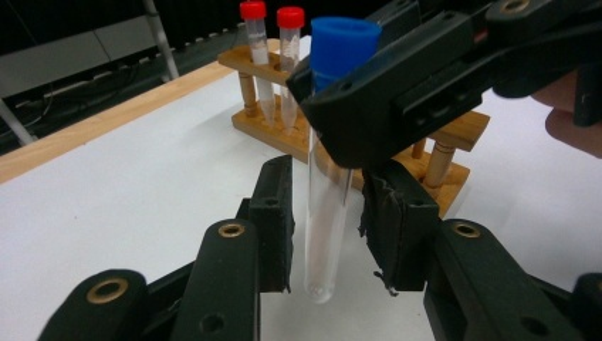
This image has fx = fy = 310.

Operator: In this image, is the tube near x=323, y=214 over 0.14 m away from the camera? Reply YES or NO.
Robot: NO
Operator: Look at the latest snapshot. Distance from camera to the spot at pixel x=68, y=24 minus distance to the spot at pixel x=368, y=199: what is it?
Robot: 1.409 m
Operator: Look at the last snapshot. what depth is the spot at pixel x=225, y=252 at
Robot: 0.064 m
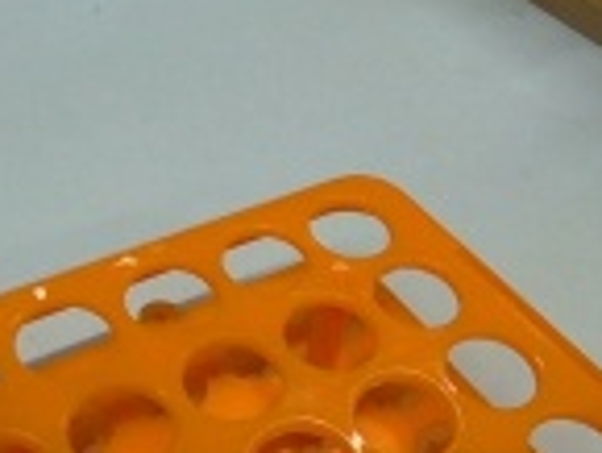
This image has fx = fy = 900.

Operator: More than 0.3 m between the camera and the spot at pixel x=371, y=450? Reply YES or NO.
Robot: NO
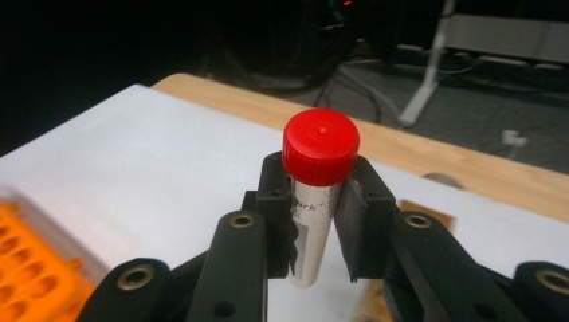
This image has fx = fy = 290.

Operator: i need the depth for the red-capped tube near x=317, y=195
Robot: 0.079 m
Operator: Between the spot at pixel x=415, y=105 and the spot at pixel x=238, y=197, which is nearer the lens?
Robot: the spot at pixel x=238, y=197
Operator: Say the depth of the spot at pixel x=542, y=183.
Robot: 0.330 m
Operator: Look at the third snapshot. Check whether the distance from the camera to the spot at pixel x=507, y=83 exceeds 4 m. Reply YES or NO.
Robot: NO
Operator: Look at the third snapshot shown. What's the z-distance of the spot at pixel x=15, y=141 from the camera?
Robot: 0.929 m
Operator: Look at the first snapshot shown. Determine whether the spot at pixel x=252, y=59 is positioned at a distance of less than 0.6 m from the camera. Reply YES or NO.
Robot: YES
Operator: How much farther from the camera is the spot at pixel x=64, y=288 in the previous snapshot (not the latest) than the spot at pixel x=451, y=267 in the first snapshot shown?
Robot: 0.113 m
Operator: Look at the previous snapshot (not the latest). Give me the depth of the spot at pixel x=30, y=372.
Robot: 0.159 m
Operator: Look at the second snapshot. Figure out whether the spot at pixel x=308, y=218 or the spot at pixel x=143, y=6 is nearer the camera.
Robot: the spot at pixel x=308, y=218
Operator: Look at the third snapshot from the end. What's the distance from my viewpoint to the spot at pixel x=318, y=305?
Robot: 0.202 m
